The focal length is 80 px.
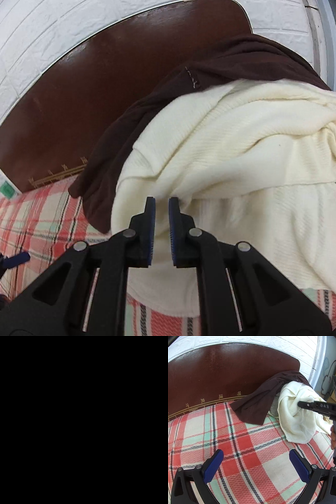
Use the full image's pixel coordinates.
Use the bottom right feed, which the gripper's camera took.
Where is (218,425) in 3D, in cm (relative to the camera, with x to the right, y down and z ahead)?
(-9.8, 1.5, 21.8)

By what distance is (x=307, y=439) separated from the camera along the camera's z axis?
0.19m

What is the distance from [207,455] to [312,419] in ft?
1.00

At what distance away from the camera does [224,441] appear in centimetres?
18.6

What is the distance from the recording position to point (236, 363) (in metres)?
0.21

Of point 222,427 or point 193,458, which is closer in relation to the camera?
point 193,458

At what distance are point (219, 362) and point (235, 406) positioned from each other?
0.528 ft

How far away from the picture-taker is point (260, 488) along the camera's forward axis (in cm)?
11.0

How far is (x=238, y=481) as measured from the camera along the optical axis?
11.9 cm

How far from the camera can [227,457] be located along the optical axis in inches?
6.11

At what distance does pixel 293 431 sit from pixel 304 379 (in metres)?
0.22

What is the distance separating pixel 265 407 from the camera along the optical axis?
0.768 feet

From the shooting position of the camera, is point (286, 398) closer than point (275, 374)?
Yes

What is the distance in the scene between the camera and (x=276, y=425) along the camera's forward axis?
23.6cm

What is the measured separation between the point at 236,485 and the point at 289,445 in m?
0.16

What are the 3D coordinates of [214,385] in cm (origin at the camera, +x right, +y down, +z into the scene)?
(-13.2, -12.2, 23.5)

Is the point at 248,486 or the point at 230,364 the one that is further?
the point at 230,364
